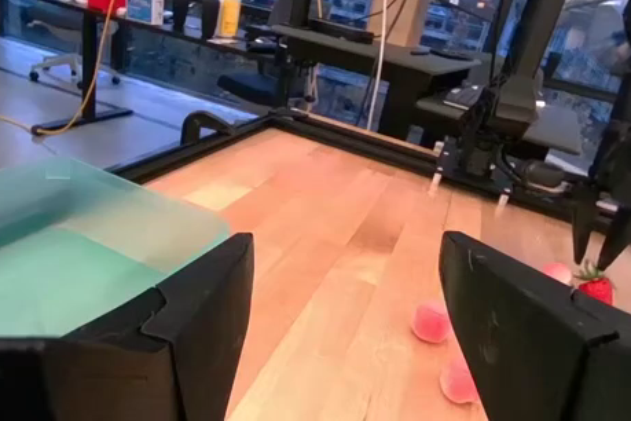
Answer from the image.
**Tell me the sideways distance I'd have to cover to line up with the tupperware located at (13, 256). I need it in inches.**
left: 9.6 inches

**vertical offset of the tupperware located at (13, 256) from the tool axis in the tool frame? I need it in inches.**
down: 4.8 inches

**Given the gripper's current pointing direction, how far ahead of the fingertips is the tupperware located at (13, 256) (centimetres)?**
21.2 centimetres

